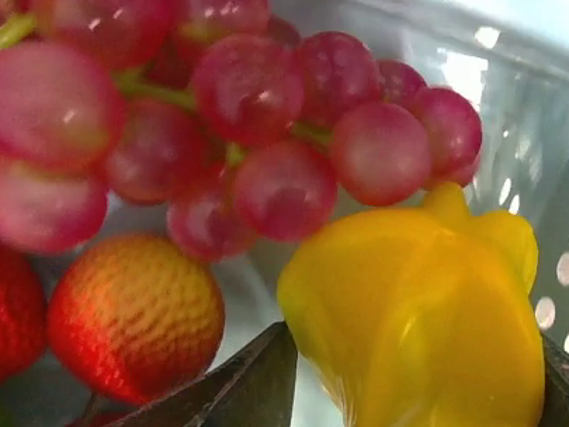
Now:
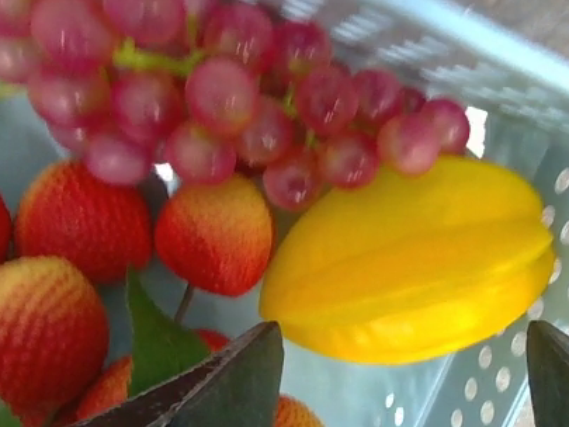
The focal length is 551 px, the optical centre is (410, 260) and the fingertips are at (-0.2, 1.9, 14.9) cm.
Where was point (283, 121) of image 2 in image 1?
[179, 130]
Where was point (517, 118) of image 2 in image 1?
[546, 74]
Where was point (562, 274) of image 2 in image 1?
out of view
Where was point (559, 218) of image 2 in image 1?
out of view
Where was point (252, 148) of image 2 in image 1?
[132, 178]
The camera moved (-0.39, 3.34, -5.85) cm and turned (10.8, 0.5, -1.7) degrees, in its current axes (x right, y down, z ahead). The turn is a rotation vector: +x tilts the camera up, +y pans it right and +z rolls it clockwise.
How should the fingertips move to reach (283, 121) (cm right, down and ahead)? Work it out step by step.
In image 1: (179, 130)
Lens distortion: small
With the camera's turn undone = (179, 130) rotated by (-10.8, -0.5, 1.7) degrees = (182, 229)
Disparity in y = 229 - 121 = 108 px
Pixels from centre = 229 - 260 = -31 px
Depth = (focal length · move down - pixels from centre · move ahead) / disparity = (551 · 3.34 - (-31) · (-5.85)) / 108 = (1840.34 - 181.35) / 108 = 1658.99 / 108 = 15.4 cm
Right of the camera = (x - centre x) · depth / focal length = (283 - 410) · 15.4 / 551 = -3.5 cm
Down from the camera = (y - centre y) · depth / focal length = (121 - 260) · 15.4 / 551 = -3.9 cm
From the fingertips = (right, down, depth) - fingertips = (-3.5, -3.9, 15.4) - (-0.2, 1.9, 14.9) = (-3.3, -5.8, 0.5) cm
Between the fingers? no
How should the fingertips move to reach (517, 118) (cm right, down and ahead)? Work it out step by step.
In image 1: (546, 74)
Lens distortion: small
With the camera's turn undone = (546, 74) rotated by (-10.8, -0.5, 1.7) degrees = (539, 188)
Disparity in y = 188 - 118 = 70 px
Pixels from centre = 188 - 260 = -72 px
Depth = (focal length · move down - pixels from centre · move ahead) / disparity = (551 · 3.34 - (-72) · (-5.85)) / 70 = (1840.34 - 421.2) / 70 = 1419.14 / 70 = 20.3 cm
Right of the camera = (x - centre x) · depth / focal length = (517 - 410) · 20.3 / 551 = 3.9 cm
Down from the camera = (y - centre y) · depth / focal length = (118 - 260) · 20.3 / 551 = -5.2 cm
From the fingertips = (right, down, depth) - fingertips = (3.9, -5.2, 20.3) - (-0.2, 1.9, 14.9) = (4.1, -7.1, 5.4) cm
Between the fingers? no
